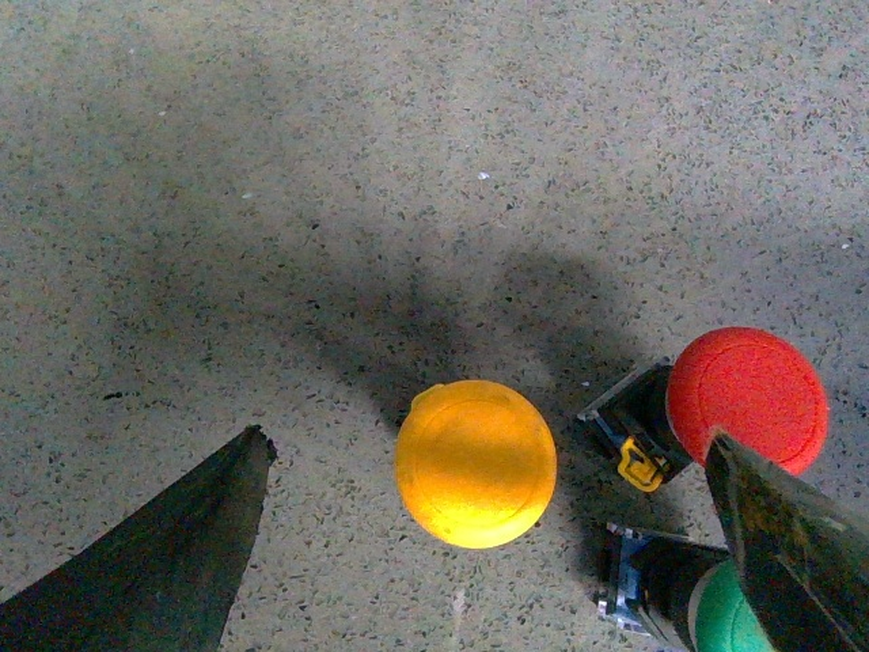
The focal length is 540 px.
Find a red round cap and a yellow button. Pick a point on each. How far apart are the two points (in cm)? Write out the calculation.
Red round cap: pixel (743, 381), depth: about 12.9 cm
Yellow button: pixel (475, 451), depth: about 12.6 cm
Difference across the image: about 6.6 cm
Depth difference = 12.9 - 12.6 = 0.3 cm
Distance = sqrt(difference across the image^2 + depth difference^2) = sqrt(6.6^2 + 0.3^2) = 6.6 cm
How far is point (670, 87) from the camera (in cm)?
24.9
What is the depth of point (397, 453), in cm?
13.2
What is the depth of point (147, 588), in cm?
6.6
